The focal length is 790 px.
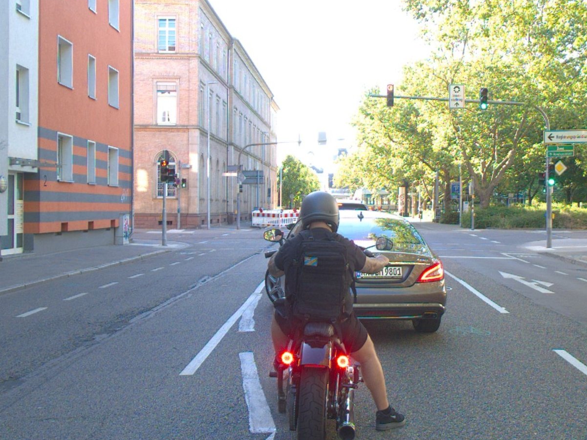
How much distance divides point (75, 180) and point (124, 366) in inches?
717

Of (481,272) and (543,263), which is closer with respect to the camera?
(481,272)

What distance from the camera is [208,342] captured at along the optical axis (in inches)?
358

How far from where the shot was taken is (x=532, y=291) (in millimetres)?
14152

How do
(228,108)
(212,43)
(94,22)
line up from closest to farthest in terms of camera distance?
(94,22), (212,43), (228,108)

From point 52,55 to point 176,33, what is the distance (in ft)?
86.4

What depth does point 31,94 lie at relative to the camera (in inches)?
863

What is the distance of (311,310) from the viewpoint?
16.0 feet

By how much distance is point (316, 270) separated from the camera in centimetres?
487

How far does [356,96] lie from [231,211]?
2019 centimetres

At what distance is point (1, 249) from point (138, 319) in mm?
10417

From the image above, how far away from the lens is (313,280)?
16.0 feet

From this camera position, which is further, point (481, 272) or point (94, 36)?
point (94, 36)

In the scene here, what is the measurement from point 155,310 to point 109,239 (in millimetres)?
18044

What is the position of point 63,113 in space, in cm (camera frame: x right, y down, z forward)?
(-684, -306, 2421)

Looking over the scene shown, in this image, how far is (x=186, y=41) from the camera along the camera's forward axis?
48.7 meters

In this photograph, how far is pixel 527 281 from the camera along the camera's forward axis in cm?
1627

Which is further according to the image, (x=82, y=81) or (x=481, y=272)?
(x=82, y=81)

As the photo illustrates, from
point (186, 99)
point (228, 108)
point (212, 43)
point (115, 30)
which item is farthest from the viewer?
point (228, 108)

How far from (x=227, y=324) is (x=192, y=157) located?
39.1m

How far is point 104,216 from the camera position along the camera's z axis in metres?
28.2

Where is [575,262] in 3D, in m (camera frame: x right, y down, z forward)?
(8.33, 1.22, 22.83)

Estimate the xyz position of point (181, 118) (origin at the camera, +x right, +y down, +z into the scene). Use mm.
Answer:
(-6834, -5926, 48769)
